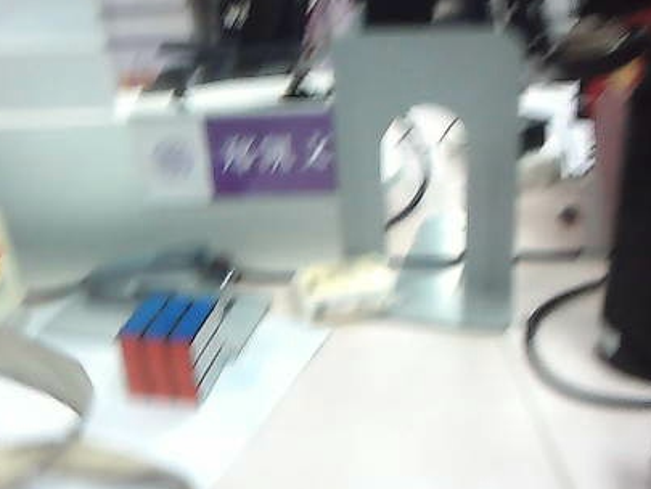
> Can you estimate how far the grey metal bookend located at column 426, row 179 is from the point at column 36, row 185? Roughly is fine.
Approximately 0.44 metres
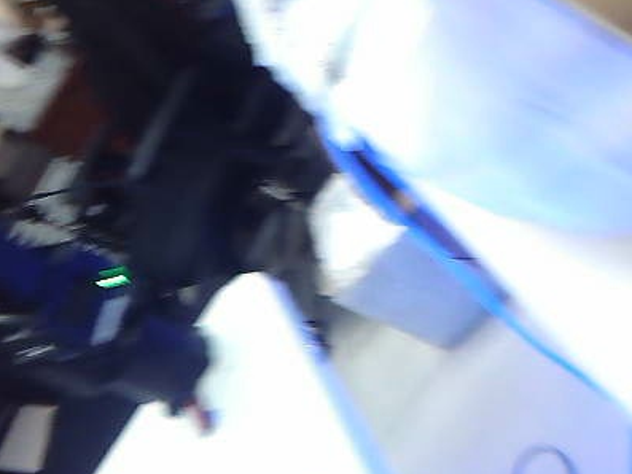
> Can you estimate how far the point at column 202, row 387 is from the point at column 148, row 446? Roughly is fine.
Approximately 0.08 metres
